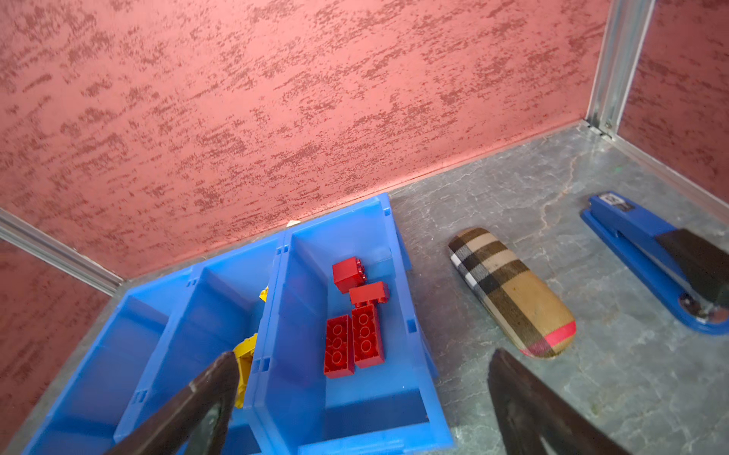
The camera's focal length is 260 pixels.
**For alignment with the blue-and-black stapler, is a rightward move of the end effector required? Reply YES or NO.**
YES.

**Along the approach direction, how far is the blue-and-black stapler past the fingertips, in inches?**
6.4 inches.

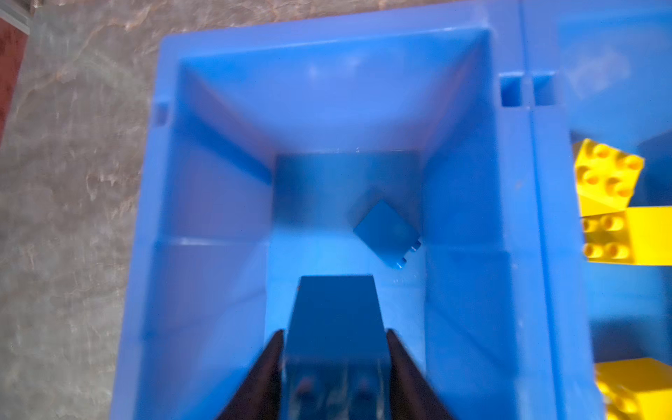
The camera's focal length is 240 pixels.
**For alignment with the yellow lego located at (607,169), is a rightward move of the end effector required? Reply YES or NO.**
YES.

**Along the approach direction, how far is the yellow lego located at (607,169) past the fingertips, in inches?**
2.7 inches.

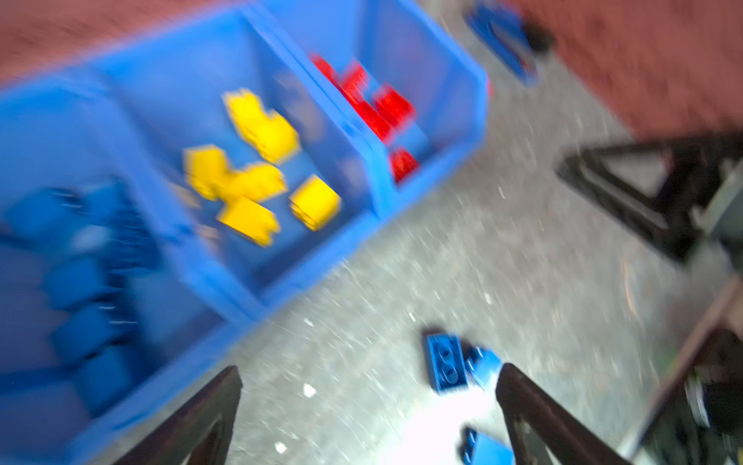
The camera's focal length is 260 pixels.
**For alignment with the blue lego located at (447,375), is a rightward move of the end effector required? Reply YES or NO.**
YES.

**Along the approach direction, how far is the yellow brick located at (315,200) past the fingertips, in inches?**
8.0 inches.

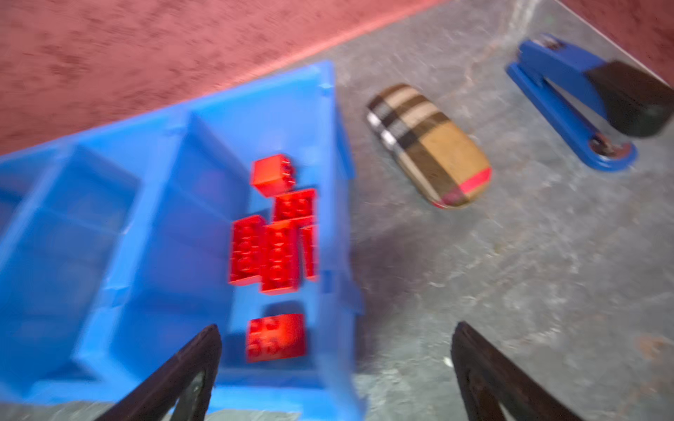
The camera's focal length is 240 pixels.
**For alignment with the blue-and-black stapler, is a rightward move of the end effector required? Reply YES or NO.**
YES.

**Along the approach direction, how far is the blue-and-black stapler past the fingertips, in inches?**
6.0 inches.

